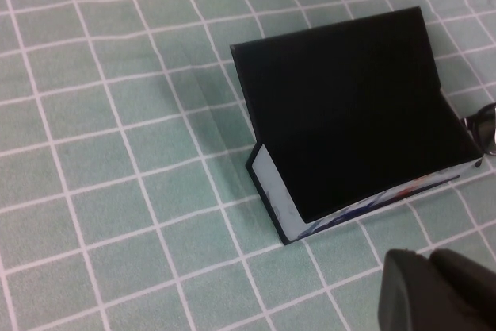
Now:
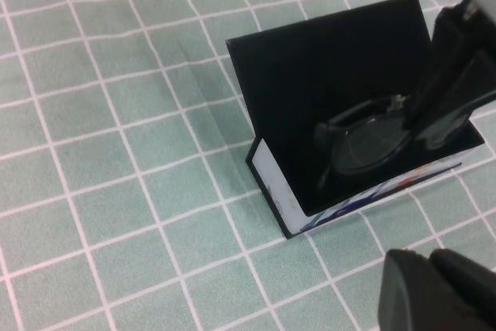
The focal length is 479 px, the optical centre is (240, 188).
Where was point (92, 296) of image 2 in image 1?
[87, 296]
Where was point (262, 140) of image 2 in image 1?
[263, 145]
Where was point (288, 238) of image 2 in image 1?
[285, 244]
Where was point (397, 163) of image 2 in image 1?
[396, 174]
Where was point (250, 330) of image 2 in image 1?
out of view
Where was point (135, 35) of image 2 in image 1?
[140, 37]
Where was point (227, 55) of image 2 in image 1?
[230, 61]
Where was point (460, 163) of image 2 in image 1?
[458, 176]
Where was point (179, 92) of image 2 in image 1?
[181, 95]
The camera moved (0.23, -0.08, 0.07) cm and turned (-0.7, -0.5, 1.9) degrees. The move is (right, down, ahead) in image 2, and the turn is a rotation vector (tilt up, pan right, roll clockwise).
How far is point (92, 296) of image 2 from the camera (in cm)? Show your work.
Match in image 1: (87, 296)
Lens distortion: small
Corrected for the turn = (87, 296) rotated by (0.7, 0.5, -1.9) degrees = (96, 294)
Shift in x = 96 - 92 = 4 px, too small to triangulate
Estimated depth ≈ 29.3 cm
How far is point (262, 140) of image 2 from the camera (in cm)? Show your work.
Match in image 1: (263, 145)
Lens distortion: small
Corrected for the turn = (263, 145) rotated by (0.7, 0.5, -1.9) degrees = (266, 138)
Shift in x = 266 - 262 = 4 px, too small to triangulate
Estimated depth ≈ 32.6 cm
